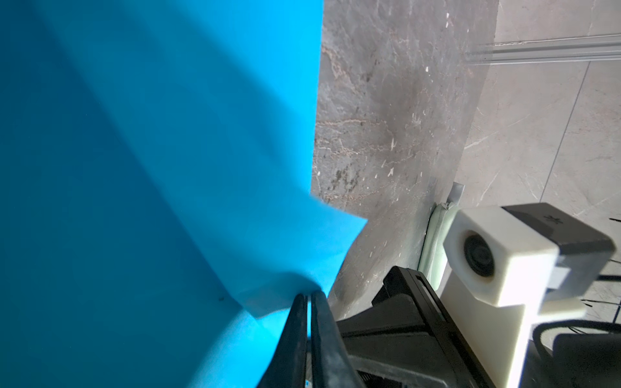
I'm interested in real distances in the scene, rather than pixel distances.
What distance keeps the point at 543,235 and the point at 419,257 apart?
0.407 m

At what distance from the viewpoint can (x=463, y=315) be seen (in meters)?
0.126

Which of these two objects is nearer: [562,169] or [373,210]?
[373,210]

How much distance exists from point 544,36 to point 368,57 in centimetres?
69.0

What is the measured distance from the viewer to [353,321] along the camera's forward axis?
12.5 cm

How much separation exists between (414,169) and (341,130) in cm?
16.3

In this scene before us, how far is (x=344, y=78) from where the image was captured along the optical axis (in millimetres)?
102

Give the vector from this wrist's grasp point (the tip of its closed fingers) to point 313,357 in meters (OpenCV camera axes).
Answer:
(0.002, -0.002, -0.029)

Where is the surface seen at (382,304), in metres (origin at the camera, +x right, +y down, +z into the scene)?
(0.046, 0.071, 0.136)

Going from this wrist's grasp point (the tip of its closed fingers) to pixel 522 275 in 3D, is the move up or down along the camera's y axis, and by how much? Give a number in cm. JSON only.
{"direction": "up", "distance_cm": 1.8}

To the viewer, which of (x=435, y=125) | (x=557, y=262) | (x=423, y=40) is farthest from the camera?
(x=435, y=125)

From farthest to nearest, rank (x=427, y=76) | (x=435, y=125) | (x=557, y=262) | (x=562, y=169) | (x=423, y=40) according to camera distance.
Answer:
1. (x=562, y=169)
2. (x=435, y=125)
3. (x=427, y=76)
4. (x=423, y=40)
5. (x=557, y=262)

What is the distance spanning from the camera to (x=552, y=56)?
1.673ft

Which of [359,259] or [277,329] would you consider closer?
[277,329]

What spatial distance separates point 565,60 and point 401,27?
2.224 feet

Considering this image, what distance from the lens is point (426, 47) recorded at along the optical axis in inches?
6.83

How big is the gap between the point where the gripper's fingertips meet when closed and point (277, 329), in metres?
0.019

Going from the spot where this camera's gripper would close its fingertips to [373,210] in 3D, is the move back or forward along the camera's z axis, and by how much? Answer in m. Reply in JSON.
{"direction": "forward", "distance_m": 0.082}

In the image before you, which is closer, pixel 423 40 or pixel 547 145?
pixel 423 40

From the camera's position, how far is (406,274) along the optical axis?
0.515 feet

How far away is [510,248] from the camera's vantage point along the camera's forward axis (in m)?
0.082

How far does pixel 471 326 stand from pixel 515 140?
2.097 ft

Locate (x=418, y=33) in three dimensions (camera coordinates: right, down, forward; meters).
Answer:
(0.078, -0.101, 0.156)

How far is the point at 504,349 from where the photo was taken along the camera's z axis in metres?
0.101

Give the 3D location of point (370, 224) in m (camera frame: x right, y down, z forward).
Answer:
(0.050, 0.031, 0.177)

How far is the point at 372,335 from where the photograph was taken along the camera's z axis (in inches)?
4.69

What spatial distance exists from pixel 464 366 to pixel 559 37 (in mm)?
732
